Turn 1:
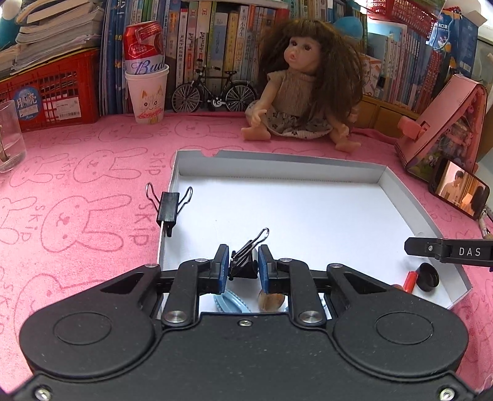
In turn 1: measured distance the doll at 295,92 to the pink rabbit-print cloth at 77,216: 367 millimeters.
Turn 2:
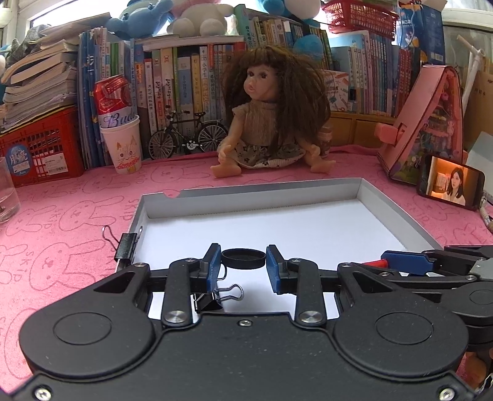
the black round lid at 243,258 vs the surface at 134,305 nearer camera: The surface at 134,305.
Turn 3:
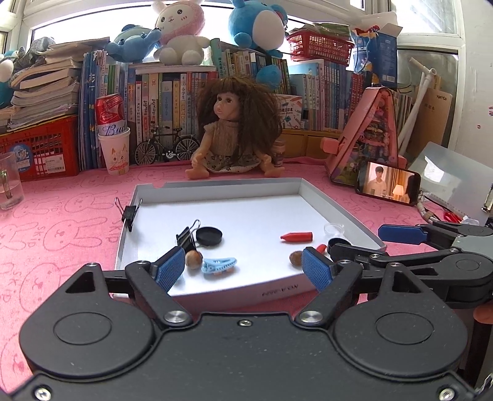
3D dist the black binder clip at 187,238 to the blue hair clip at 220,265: 57 millimeters.
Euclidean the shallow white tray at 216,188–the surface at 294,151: 343 millimeters.
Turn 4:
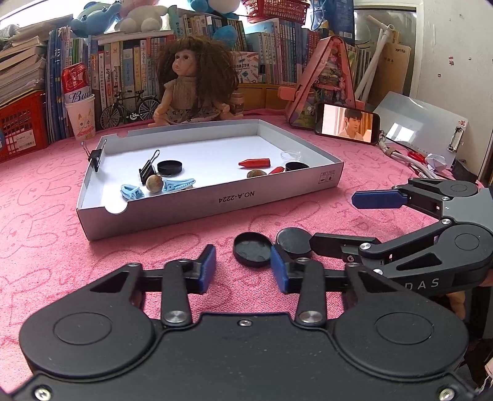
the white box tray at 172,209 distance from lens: 193 millimeters.
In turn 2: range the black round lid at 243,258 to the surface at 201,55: 419 millimeters.
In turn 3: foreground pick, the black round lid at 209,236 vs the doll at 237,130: The black round lid.
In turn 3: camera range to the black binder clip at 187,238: 260 millimeters.
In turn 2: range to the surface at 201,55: 403 millimeters.
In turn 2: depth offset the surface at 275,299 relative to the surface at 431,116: -125 millimeters.
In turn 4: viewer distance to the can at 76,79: 348 millimeters.
